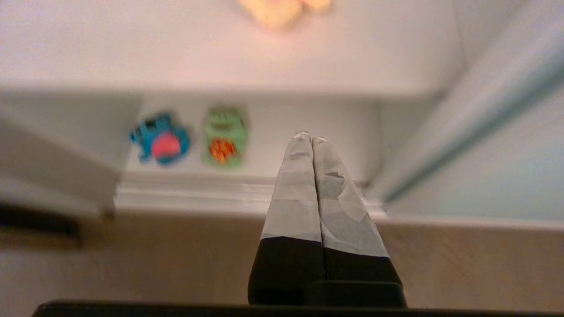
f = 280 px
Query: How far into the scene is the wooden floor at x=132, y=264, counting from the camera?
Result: It's about 80.9 centimeters away.
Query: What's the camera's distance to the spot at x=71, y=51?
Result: 41.7 centimeters from the camera.
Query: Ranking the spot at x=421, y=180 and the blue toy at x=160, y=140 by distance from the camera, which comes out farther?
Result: It's the blue toy at x=160, y=140.
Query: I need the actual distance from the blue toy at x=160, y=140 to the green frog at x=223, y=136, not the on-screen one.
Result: Straight line: 17.4 centimeters.
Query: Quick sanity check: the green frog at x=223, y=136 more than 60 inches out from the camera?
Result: no
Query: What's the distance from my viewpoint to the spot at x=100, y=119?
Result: It's 72.2 centimeters away.
